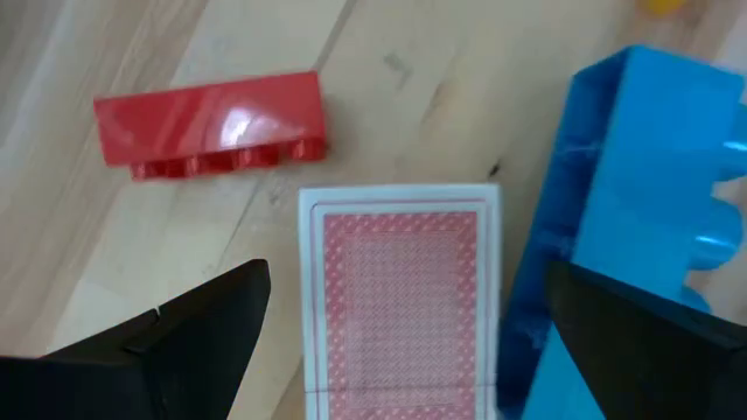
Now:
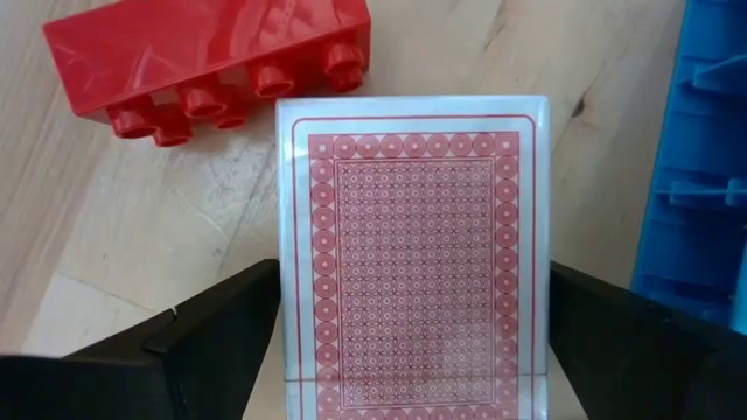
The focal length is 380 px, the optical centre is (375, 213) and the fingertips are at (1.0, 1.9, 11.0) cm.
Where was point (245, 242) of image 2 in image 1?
[233, 259]
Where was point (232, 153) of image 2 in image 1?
[224, 189]
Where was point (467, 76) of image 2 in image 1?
[410, 142]
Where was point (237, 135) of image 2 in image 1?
[227, 174]
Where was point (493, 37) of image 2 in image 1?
[430, 113]
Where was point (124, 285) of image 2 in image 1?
[134, 291]
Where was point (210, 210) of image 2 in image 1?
[205, 234]
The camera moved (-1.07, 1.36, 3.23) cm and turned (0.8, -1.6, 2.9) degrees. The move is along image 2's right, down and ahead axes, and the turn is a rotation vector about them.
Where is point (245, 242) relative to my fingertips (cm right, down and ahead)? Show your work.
In image 1: (233, 259)
Lens distortion: small
With the camera's turn undone = (233, 259) rotated by (-0.8, 1.6, -2.9) degrees = (247, 271)
Shift in y = 271 - 242 = 29 px
Pixels from centre = 271 - 213 = 58 px
Depth = (focal length * move down - pixels from centre * move ahead) / shift = (380 * 1.36 - 58 * 3.23) / 29 = (516.8 - 187.34) / 29 = 329.46 / 29 = 11.4 cm
Right of the camera = (x - centre x) * depth / focal length = (245 - 375) * 11.4 / 380 = -3.9 cm
Down from the camera = (y - centre y) * depth / focal length = (242 - 213) * 11.4 / 380 = 0.9 cm
Offset = (right, down, depth) - fingertips = (-3.9, 0.9, 11.4) - (1.0, 1.9, 11.0) = (-4.9, -1.0, 0.4) cm
Between the fingers? maybe
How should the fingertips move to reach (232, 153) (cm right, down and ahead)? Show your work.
In image 1: (224, 189)
Lens distortion: small
With the camera's turn undone = (224, 189) rotated by (-0.8, 1.6, -2.9) degrees = (235, 202)
Shift in y = 202 - 153 = 49 px
Pixels from centre = 202 - 213 = -11 px
Depth = (focal length * move down - pixels from centre * move ahead) / shift = (380 * 1.36 - (-11) * 3.23) / 49 = (516.8 - (-35.53)) / 49 = 552.33 / 49 = 11.3 cm
Right of the camera = (x - centre x) * depth / focal length = (232 - 375) * 11.3 / 380 = -4.3 cm
Down from the camera = (y - centre y) * depth / focal length = (153 - 213) * 11.3 / 380 = -1.8 cm
Offset = (right, down, depth) - fingertips = (-4.3, -1.8, 11.3) - (1.0, 1.9, 11.0) = (-5.3, -3.7, 0.3) cm
Between the fingers? no
